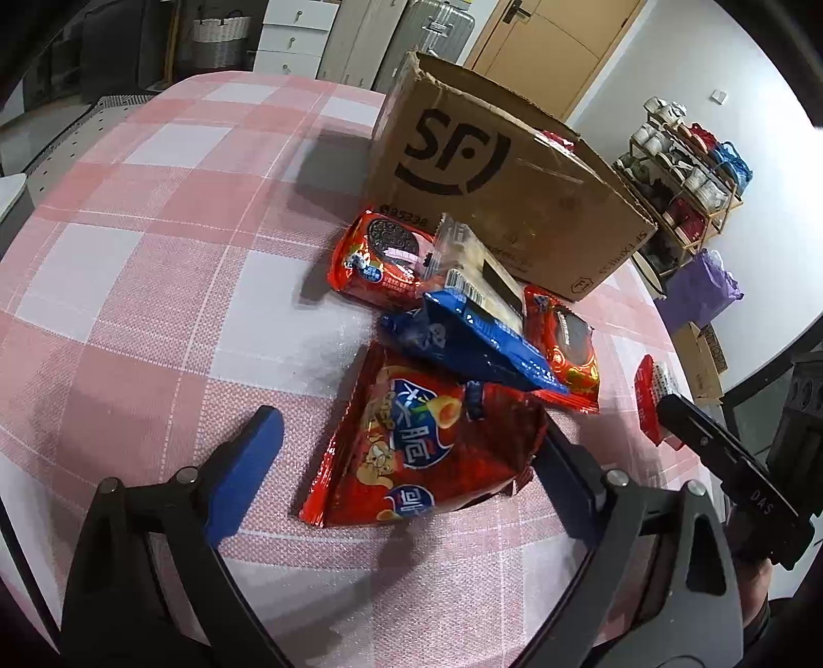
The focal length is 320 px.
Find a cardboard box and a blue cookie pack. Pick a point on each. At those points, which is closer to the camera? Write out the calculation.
Cardboard box: at (458, 147), depth: about 15.9 cm
Blue cookie pack: at (452, 332), depth: about 11.6 cm
Compare the depths: 11.6 < 15.9
Closer: blue cookie pack
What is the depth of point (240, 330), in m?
0.149
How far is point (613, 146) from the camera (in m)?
1.820
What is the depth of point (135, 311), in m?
0.128
